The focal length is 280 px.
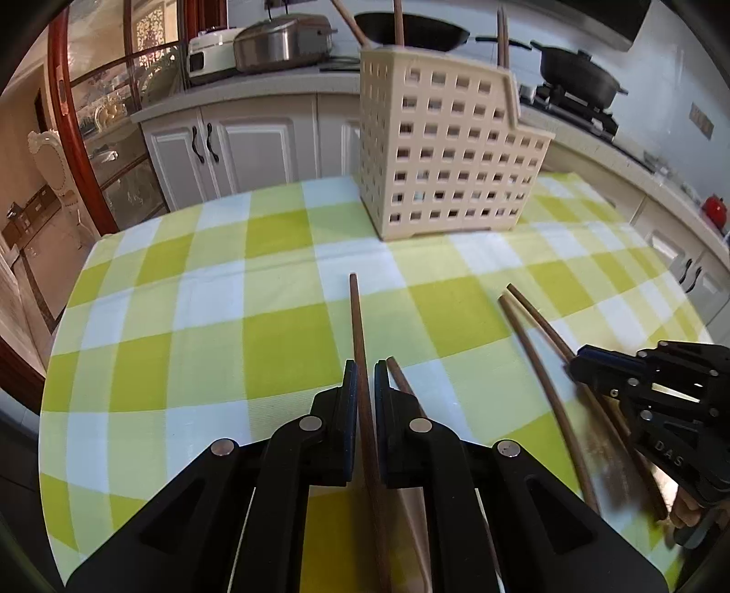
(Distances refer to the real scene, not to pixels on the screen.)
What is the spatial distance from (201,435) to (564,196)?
493 millimetres

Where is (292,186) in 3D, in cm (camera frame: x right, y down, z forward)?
(-8.1, -12.4, 27.9)

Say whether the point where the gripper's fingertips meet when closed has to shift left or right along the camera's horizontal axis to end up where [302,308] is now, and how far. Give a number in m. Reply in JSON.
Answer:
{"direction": "left", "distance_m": 0.042}

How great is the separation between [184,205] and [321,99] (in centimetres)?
74.3

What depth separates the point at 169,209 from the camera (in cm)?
95.2

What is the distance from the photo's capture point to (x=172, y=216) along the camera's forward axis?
24.9cm

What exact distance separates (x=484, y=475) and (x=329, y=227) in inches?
8.43

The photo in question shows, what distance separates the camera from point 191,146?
2.137ft

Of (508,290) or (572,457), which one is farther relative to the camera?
(508,290)

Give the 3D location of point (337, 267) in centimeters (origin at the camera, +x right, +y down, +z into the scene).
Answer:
(-2.1, -2.5, 20.3)

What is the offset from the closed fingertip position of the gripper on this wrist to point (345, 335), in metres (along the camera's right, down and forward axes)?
(-0.013, -0.014, 0.038)

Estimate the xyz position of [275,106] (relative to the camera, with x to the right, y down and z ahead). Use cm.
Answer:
(-21.0, -44.6, 50.8)

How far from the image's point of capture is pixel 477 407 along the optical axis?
141 mm

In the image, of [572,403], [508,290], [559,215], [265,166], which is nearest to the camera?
[572,403]

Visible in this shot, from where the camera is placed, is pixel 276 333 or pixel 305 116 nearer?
pixel 276 333

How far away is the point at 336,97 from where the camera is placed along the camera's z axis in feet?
1.506

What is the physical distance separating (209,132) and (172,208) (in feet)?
1.614

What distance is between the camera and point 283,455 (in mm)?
64

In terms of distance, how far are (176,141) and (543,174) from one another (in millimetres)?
1005

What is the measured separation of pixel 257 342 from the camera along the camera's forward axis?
162 mm

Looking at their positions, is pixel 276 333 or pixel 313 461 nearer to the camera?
pixel 313 461

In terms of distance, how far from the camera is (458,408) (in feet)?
0.462

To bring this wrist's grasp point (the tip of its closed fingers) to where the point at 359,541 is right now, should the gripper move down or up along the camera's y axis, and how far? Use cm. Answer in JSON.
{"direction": "down", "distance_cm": 7.7}

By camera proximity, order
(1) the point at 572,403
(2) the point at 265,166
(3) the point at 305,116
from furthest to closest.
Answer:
(2) the point at 265,166, (3) the point at 305,116, (1) the point at 572,403

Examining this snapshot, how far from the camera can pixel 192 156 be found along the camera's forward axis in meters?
0.680

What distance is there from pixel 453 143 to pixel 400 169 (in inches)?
1.64

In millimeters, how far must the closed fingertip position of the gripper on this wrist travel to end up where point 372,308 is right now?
60
